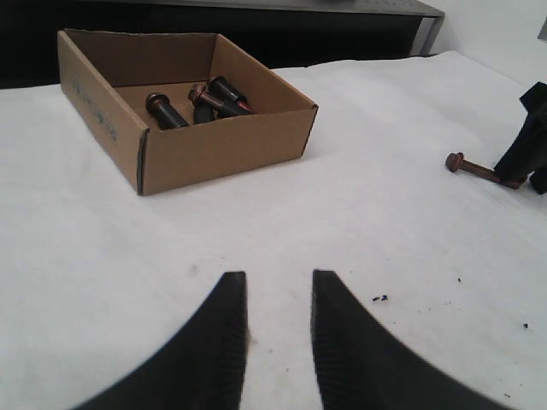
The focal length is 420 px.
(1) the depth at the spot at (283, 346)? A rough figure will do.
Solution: 215mm
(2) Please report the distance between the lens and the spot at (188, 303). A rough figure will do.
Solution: 222mm
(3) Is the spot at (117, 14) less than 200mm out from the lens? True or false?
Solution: false
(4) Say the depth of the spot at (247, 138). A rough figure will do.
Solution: 308mm
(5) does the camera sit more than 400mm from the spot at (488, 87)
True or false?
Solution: true
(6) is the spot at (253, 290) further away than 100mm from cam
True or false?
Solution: true
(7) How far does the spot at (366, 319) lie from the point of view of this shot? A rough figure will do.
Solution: 89mm
